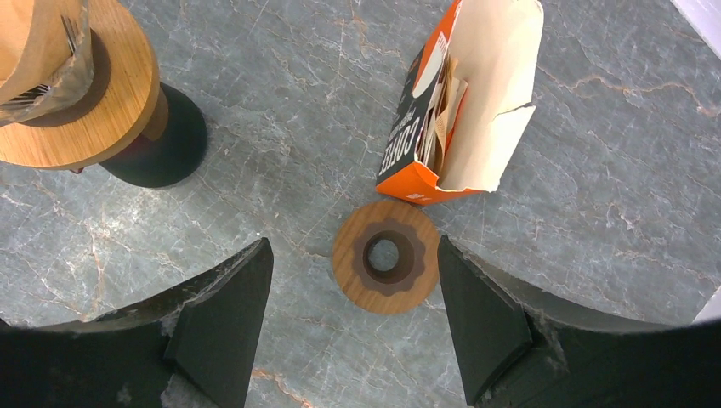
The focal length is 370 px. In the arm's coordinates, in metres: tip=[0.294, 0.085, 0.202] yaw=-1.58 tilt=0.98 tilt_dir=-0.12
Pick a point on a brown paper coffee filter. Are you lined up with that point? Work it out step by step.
Brown paper coffee filter: at (36, 50)
Where the gripper would land, going straight down: (323, 241)
Error right in the image ≈ -0.106 m
Error up in the image ≈ 0.062 m
Image right, in the arm's axes = (cos(yaw), sin(yaw)) = (cos(-1.58), sin(-1.58)) = (-0.009, -1.000)
Image up, in the arm's axes = (-sin(yaw), cos(yaw)) = (1.000, -0.009)
Move = error right × image right + error up × image up = -0.106 × (-0.009, -1.000) + 0.062 × (1.000, -0.009) = (0.063, 0.105) m
New position = tip + move = (0.294, 0.085) + (0.063, 0.105) = (0.357, 0.190) m
Distance to move = √(0.063² + 0.105²) = 0.122 m
Lined up (within 0.02 m)? 0.122 ≥ 0.02, so no
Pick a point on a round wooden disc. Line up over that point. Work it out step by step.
Round wooden disc: at (386, 293)
Where the gripper would land, going straight down: (323, 241)
Error right in the image ≈ 0.053 m
Error up in the image ≈ -0.046 m
Image right, in the arm's axes = (cos(yaw), sin(yaw)) = (cos(-1.58), sin(-1.58)) = (-0.009, -1.000)
Image up, in the arm's axes = (-sin(yaw), cos(yaw)) = (1.000, -0.009)
Move = error right × image right + error up × image up = 0.053 × (-0.009, -1.000) + (-0.046) × (1.000, -0.009) = (-0.046, -0.053) m
New position = tip + move = (0.294, 0.085) + (-0.046, -0.053) = (0.248, 0.032) m
Distance to move = √((-0.046)² + (-0.053)²) = 0.070 m
Lined up already (within 0.02 m)? 0.070 ≥ 0.02, so no
